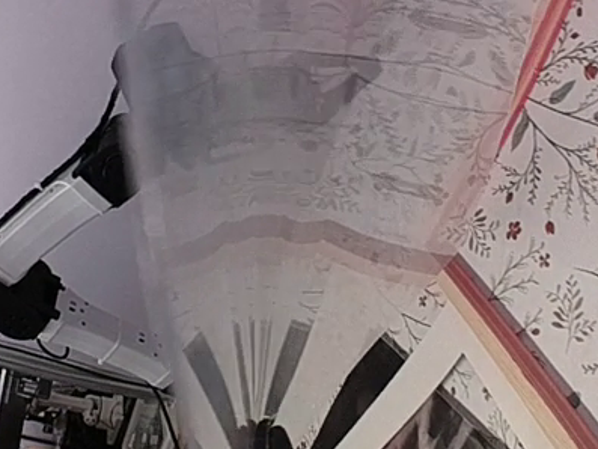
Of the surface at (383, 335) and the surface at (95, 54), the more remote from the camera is the surface at (95, 54).
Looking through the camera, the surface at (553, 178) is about 388 mm away.
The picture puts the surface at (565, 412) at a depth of 321 mm.
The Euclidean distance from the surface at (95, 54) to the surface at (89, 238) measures 291 mm.
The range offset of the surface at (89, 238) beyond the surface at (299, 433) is 146 mm.
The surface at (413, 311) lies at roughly 507 mm from the camera.
